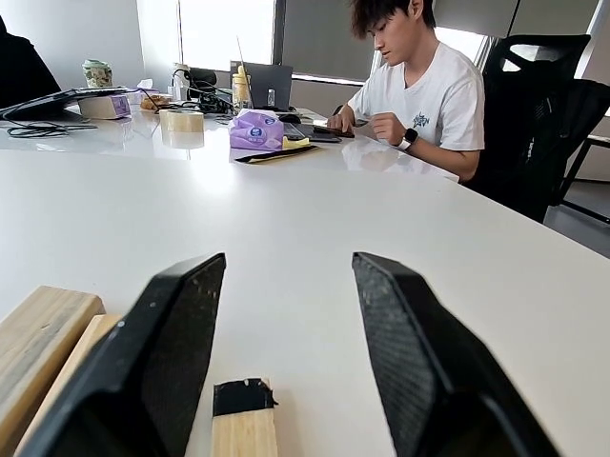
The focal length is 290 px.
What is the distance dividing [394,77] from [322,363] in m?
1.03

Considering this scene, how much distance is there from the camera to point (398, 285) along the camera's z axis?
69 mm

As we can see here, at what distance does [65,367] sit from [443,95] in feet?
3.27

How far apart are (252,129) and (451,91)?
23.81 inches

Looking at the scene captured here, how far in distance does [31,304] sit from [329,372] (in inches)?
5.88

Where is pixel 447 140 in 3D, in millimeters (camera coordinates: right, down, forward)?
(435, -304, 849)

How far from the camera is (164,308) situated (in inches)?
2.44

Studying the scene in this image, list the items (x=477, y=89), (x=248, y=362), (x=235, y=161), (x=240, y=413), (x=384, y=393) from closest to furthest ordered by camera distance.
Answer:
(x=384, y=393), (x=240, y=413), (x=248, y=362), (x=235, y=161), (x=477, y=89)

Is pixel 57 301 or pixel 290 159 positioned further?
pixel 290 159

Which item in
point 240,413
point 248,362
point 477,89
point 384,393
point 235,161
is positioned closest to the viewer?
point 384,393

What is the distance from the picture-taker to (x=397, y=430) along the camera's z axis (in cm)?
6.6

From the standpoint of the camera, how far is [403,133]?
0.82 meters

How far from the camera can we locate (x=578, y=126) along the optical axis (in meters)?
0.82

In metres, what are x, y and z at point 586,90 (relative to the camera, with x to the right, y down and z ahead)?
(0.822, -0.439, 0.810)

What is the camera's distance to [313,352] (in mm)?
152

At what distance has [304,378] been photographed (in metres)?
0.14

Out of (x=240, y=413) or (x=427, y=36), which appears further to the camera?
(x=427, y=36)

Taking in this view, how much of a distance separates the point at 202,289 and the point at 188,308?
0.46 inches

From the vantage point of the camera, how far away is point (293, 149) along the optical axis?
23.19 inches

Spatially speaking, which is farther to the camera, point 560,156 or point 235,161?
point 560,156

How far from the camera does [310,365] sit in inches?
5.71

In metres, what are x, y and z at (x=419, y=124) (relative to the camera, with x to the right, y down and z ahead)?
(0.369, -0.367, 0.886)

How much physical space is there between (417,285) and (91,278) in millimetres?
206
